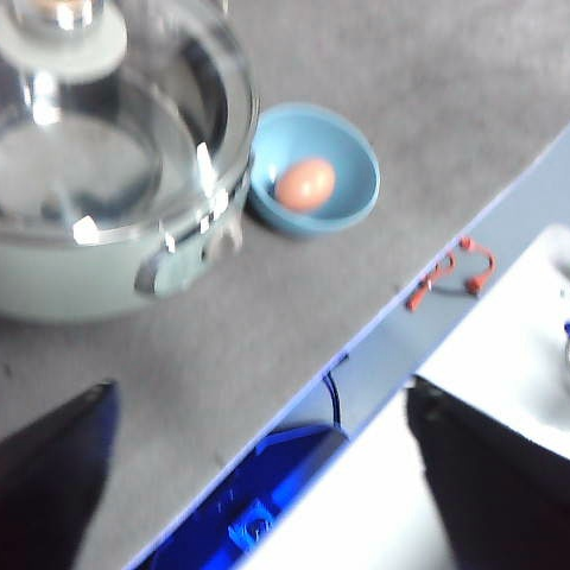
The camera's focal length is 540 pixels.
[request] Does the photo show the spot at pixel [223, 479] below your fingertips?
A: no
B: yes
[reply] B
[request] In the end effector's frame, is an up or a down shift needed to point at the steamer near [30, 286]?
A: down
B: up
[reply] A
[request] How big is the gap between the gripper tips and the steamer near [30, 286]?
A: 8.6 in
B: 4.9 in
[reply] A
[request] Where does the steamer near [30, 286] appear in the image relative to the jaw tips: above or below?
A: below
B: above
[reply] B
